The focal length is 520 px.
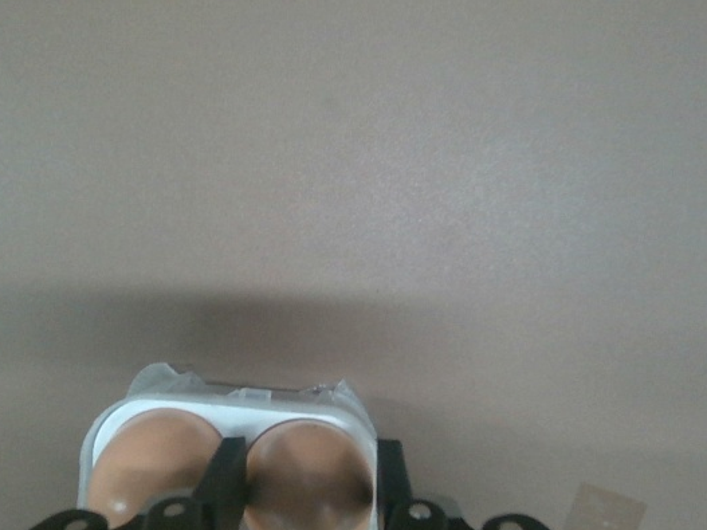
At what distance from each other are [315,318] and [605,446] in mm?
128

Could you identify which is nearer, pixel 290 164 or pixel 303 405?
pixel 303 405

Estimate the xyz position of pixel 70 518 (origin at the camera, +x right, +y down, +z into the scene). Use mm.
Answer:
(-60, 54, 108)

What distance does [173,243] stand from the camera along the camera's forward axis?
8.13 inches

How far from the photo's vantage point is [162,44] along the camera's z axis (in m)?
0.21

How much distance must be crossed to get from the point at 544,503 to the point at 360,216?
138mm

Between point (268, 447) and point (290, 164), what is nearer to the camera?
point (268, 447)

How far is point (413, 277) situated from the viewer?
0.681ft

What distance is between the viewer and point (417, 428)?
0.21 m

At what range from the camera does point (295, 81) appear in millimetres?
207

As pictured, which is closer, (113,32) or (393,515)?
(393,515)

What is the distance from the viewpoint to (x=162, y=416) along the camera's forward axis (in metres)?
0.17

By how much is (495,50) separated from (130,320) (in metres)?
0.18

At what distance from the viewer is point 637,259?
20.8 centimetres

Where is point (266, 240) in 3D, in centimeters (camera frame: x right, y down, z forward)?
(-3.5, -1.0, 20.7)

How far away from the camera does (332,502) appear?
5.88 inches

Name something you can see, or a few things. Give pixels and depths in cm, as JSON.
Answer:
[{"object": "box", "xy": [129, 412], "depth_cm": 16.8}, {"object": "orange-brown egg", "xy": [306, 490], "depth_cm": 14.9}]
